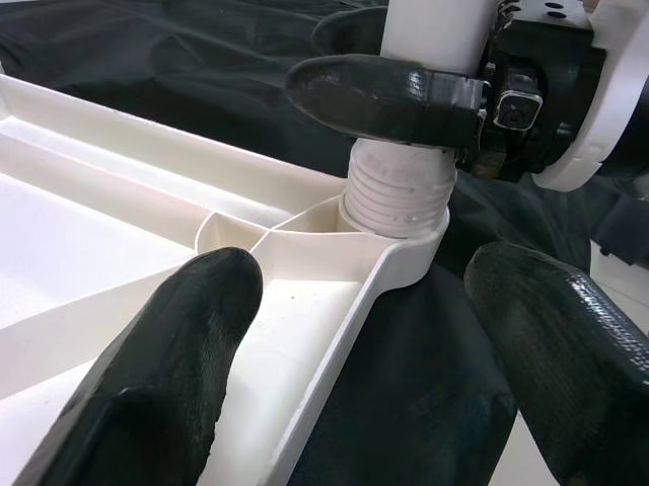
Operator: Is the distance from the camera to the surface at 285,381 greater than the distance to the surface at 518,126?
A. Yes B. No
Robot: A
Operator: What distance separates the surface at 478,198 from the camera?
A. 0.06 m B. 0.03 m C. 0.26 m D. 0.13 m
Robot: C
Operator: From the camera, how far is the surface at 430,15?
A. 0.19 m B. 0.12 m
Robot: B
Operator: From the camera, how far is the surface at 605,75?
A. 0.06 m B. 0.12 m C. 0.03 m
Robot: B
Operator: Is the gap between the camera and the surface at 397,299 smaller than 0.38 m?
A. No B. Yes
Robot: B
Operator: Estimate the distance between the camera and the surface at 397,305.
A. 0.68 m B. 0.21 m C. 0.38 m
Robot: B
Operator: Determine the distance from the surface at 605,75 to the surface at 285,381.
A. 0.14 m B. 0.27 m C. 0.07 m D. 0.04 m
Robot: A
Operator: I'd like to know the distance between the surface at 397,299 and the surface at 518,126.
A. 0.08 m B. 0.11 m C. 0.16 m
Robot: B
